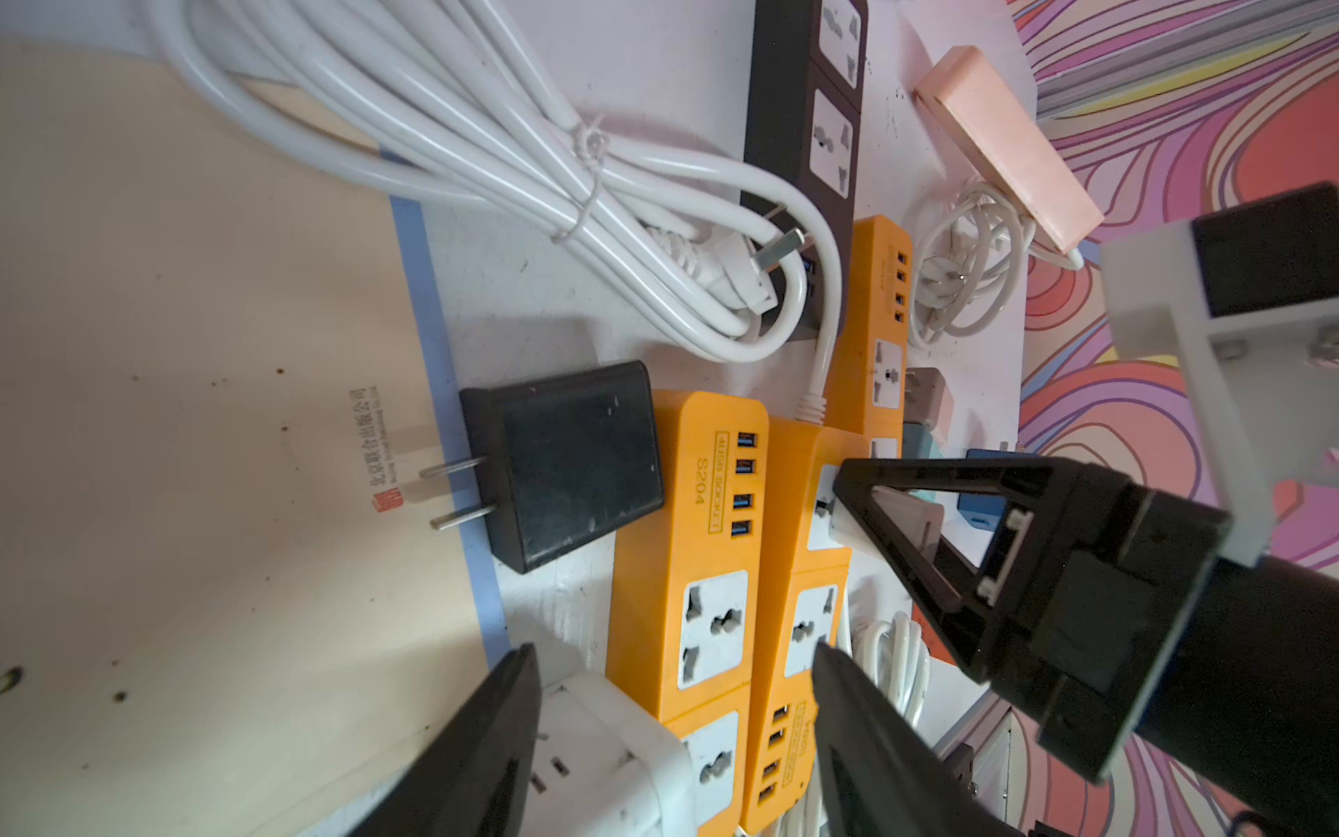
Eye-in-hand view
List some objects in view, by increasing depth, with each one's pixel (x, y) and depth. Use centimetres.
beige paper sheet: [210, 356]; 9.9 cm
coiled white cable: [455, 90]; 10.5 cm
black power adapter: [561, 464]; 13.2 cm
orange power strip: [685, 582]; 16.0 cm
black power adapter: [806, 88]; 19.3 cm
orange power strip: [803, 572]; 19.6 cm
orange power strip: [864, 388]; 24.2 cm
pink power strip: [963, 91]; 30.3 cm
coiled white cable: [941, 287]; 33.6 cm

